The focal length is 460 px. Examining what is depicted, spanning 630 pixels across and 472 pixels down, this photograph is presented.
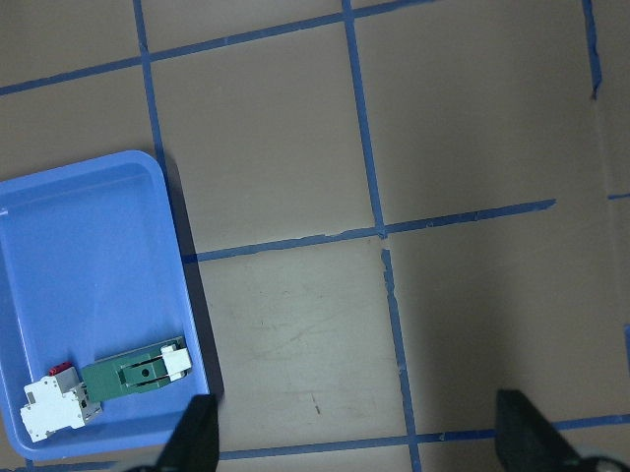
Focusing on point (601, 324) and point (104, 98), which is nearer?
point (601, 324)

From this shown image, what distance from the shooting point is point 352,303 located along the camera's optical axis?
513 mm

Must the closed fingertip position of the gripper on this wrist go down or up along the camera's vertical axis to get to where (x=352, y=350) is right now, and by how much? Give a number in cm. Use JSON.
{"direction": "down", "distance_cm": 7.0}

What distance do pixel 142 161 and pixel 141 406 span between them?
0.292 m

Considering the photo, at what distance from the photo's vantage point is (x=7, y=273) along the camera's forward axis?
0.562m

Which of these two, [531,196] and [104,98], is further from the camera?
[104,98]

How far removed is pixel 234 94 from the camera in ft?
1.701

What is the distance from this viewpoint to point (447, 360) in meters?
0.503

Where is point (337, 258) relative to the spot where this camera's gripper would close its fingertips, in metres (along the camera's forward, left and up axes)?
(0.353, -0.009, 0.035)

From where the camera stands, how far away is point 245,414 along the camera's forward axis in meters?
0.536

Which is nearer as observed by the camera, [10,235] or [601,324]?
[601,324]

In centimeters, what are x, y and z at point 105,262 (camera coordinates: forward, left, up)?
(54.7, 25.4, -2.9)

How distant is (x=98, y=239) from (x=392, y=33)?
1.353ft

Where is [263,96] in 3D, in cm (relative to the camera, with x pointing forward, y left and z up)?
(51.4, 6.1, 15.9)

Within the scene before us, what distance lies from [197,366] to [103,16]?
1.379 feet

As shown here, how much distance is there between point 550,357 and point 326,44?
0.418m

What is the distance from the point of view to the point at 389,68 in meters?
0.496

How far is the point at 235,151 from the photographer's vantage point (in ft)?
1.712

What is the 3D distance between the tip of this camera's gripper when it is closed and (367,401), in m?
0.382

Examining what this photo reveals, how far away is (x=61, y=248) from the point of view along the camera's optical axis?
554 mm

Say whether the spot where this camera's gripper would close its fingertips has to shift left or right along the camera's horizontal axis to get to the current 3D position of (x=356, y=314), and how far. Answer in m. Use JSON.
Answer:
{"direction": "right", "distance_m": 0.032}

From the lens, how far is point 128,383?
0.510m

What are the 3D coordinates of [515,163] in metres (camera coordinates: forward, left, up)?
(0.484, -0.209, 0.079)

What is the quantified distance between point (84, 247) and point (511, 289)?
495mm

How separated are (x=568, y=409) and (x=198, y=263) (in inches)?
17.32
